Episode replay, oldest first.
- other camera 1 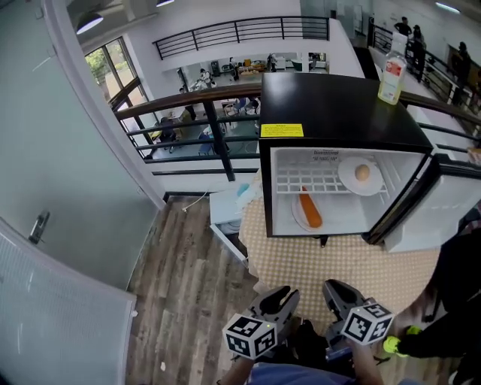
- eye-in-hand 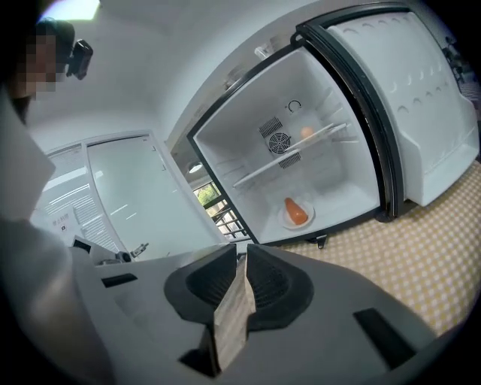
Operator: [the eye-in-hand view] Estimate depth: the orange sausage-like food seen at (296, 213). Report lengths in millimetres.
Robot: 316
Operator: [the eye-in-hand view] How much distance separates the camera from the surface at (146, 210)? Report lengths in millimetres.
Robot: 1067
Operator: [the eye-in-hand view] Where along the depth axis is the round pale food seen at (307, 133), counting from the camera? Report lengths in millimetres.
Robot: 248
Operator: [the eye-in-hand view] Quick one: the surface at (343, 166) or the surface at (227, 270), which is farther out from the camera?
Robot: surface at (343, 166)
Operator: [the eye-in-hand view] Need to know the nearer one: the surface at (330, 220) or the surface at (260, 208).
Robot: surface at (330, 220)
